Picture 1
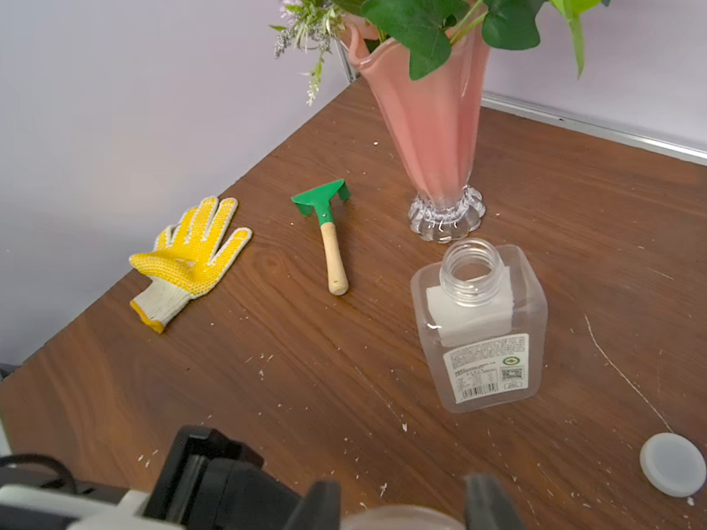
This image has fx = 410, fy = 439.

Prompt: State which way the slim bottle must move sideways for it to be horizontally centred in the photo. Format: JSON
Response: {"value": "left"}

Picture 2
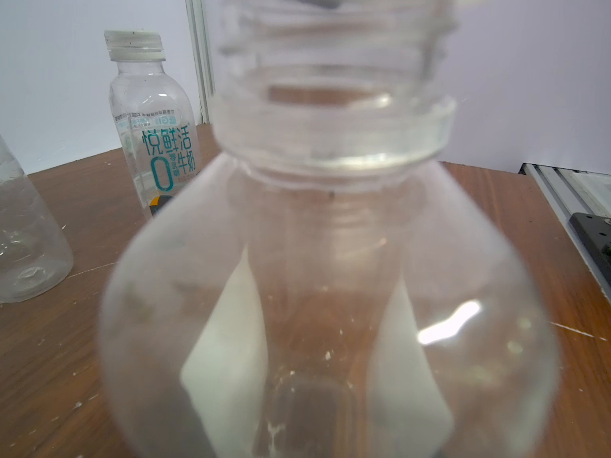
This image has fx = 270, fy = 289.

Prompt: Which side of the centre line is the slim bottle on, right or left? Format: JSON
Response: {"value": "left"}

